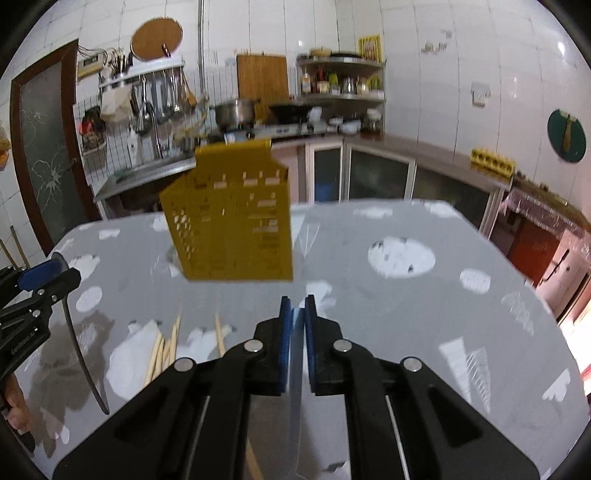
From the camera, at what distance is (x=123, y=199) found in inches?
35.48

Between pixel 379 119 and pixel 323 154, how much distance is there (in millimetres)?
744

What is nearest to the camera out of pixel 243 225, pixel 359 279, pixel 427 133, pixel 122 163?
pixel 243 225

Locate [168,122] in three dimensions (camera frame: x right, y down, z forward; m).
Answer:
(-0.844, -0.792, 1.184)

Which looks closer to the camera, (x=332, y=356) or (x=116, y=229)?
(x=332, y=356)

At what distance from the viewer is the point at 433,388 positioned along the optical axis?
53 millimetres

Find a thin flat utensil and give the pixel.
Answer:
[297, 355]

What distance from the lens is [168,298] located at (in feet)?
0.86

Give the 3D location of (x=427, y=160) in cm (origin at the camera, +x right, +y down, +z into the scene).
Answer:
(69.9, -43.7, 100.8)

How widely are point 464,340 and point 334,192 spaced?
1523 millimetres

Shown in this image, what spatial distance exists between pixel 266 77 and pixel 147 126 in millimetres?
976

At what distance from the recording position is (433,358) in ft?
0.59

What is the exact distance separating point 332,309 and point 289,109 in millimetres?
1422

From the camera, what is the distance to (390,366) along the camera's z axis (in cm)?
7.0

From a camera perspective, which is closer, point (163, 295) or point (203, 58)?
point (163, 295)

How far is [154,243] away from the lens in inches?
14.48

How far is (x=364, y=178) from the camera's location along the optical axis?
1.48m

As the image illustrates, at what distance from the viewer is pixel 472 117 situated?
1045 millimetres
